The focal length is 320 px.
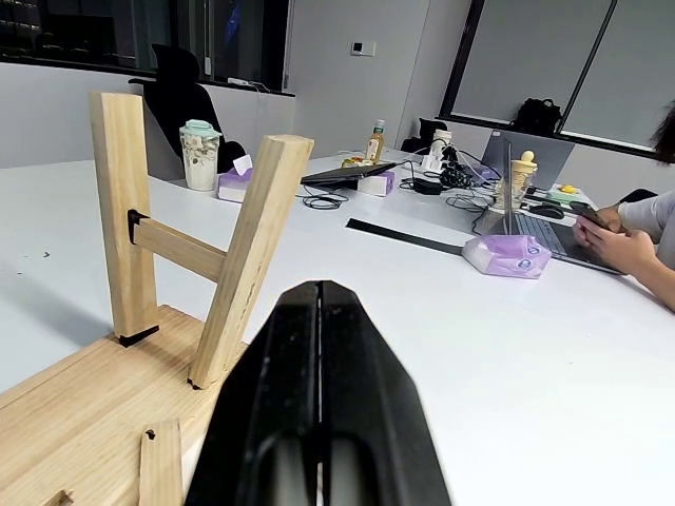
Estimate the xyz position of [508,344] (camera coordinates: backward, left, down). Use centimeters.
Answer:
(-41.5, -23.1, 9.4)

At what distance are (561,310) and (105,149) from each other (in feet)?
2.049

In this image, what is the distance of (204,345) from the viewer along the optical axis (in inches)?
9.94

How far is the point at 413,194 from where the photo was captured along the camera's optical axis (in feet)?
3.401

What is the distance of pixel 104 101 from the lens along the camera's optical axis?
0.235 meters

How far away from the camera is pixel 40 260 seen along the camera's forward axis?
16.66 inches

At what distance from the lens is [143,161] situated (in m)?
0.271

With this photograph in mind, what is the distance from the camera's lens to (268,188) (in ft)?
0.637

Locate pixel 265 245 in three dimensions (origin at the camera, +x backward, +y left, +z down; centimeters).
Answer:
(-21.8, 4.4, -1.8)

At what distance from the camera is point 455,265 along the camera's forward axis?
24.00 inches

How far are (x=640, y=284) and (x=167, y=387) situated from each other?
2.847 feet

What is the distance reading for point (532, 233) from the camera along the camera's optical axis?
0.805 meters

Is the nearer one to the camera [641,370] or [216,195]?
[641,370]

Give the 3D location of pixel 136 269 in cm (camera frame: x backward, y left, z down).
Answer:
(-28.7, 17.3, -0.2)

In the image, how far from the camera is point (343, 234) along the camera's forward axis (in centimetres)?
66.3

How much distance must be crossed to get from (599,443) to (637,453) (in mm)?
35

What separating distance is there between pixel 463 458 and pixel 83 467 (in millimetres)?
280

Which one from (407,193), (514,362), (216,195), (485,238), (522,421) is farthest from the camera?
(407,193)

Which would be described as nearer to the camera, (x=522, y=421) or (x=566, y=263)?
(x=522, y=421)

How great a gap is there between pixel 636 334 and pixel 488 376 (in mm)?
310

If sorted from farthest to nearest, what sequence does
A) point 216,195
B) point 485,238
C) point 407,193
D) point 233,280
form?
point 407,193 > point 216,195 > point 485,238 > point 233,280

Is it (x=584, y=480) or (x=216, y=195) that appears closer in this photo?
(x=584, y=480)

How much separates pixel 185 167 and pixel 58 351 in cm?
53.1
